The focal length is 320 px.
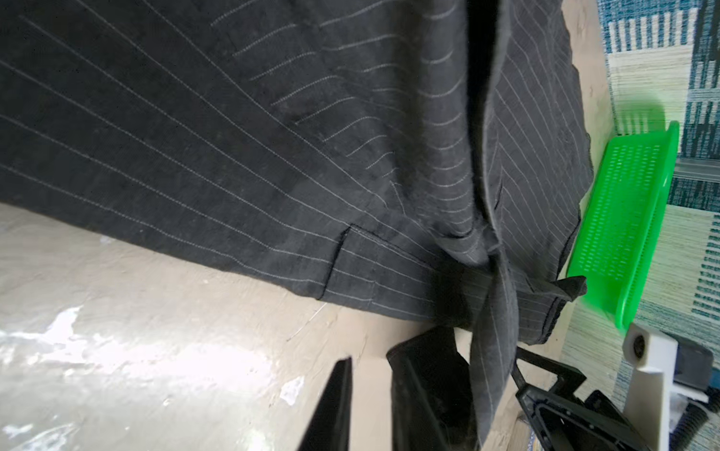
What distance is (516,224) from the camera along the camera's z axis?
345mm

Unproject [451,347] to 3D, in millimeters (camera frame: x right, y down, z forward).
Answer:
(83, 101, 298)

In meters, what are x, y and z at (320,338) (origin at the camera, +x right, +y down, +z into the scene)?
(-0.025, 0.067, 0.216)

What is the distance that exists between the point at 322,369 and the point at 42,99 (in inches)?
7.51

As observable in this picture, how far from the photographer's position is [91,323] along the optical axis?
0.13 meters

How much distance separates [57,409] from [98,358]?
0.02 m

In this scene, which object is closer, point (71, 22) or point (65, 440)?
point (71, 22)

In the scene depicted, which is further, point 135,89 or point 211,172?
point 211,172

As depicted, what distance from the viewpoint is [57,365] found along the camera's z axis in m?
0.13

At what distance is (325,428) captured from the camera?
0.07 m

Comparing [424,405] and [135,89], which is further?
[135,89]

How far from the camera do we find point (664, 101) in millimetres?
576

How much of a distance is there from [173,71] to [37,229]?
6.8 centimetres

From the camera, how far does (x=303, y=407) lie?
22.1 cm

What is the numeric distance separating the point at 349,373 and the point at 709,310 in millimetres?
884

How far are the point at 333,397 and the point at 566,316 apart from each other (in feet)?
2.60

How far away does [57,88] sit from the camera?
99 millimetres

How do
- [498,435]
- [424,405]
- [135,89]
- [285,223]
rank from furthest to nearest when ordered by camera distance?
[498,435] > [285,223] > [135,89] > [424,405]

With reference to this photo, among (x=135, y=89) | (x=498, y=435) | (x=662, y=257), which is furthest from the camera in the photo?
(x=662, y=257)

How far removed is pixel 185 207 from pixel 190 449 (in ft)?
0.39

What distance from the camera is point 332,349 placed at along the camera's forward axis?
0.23 m

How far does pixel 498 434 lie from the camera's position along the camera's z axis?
0.53 metres

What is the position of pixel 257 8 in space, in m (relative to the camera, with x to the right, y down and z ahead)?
(-0.038, -0.077, 0.116)
